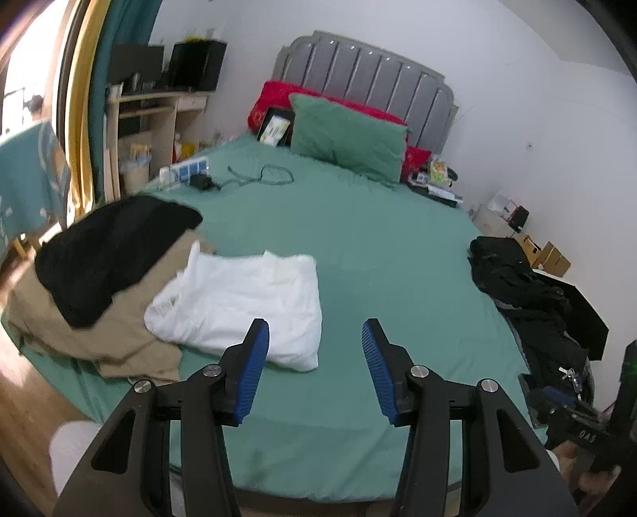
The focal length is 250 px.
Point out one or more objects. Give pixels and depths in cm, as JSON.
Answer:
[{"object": "folded white garment", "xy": [243, 306], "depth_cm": 33.1}]

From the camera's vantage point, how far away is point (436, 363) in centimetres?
38.5

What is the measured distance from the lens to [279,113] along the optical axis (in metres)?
1.19

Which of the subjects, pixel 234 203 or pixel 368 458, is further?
pixel 234 203

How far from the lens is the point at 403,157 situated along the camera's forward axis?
1129 mm

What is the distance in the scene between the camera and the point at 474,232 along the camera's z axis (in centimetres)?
107.2

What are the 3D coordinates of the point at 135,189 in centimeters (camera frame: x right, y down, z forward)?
(-112.6, -45.2, 118.4)

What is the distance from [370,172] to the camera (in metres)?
1.16

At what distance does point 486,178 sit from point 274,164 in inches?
75.46

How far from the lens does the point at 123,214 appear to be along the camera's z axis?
1.119 ft

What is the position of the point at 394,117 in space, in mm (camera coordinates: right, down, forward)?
(496, -903, 1300)

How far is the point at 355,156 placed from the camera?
113.5 centimetres

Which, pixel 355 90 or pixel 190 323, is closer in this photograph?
pixel 190 323

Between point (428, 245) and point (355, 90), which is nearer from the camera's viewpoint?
point (428, 245)

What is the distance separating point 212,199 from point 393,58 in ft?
5.38

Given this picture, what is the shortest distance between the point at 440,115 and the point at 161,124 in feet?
6.64

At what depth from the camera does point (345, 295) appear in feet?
1.53

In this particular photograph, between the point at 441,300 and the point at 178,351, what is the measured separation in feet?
1.82
